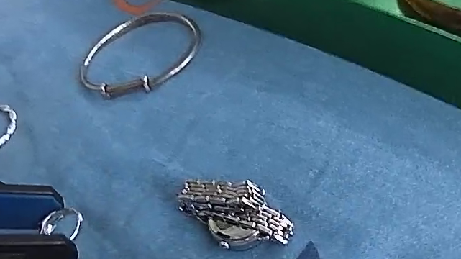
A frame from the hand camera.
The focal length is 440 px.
[INFO] farther from camera (the silver watch at (236, 216) vs the green tray at (357, 26)): The green tray.
[INFO] the silver watch at (236, 216) est. width: 2 cm.
